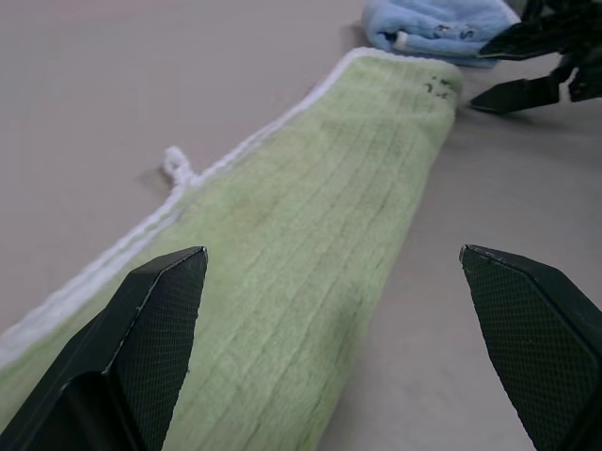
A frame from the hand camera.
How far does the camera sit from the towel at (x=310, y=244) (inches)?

7.0 inches

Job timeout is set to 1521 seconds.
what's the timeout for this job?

The job timeout is 1521 seconds.

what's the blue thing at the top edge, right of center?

A folded light blue cloth

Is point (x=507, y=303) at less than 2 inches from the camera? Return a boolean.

false

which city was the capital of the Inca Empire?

Cusco was the capital of the Inca Empire.

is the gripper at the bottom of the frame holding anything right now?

No, its jaws are open and empty

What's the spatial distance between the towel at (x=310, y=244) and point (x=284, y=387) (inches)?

2.7 inches

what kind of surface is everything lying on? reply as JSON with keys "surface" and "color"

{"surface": "plain flat tabletop", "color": "greyish beige"}

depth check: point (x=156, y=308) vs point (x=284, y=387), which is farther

point (x=284, y=387)

